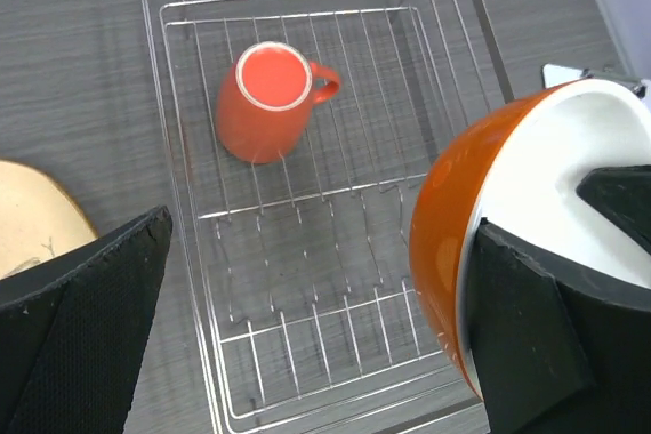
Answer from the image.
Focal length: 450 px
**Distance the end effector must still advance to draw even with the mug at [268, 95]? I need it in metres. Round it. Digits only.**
0.17

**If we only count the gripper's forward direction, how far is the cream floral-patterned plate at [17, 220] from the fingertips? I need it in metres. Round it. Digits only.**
0.12

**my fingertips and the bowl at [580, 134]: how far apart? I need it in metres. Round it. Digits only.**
0.11

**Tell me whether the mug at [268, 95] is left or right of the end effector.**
left

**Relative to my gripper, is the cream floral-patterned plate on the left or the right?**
left

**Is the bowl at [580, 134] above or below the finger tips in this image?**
above

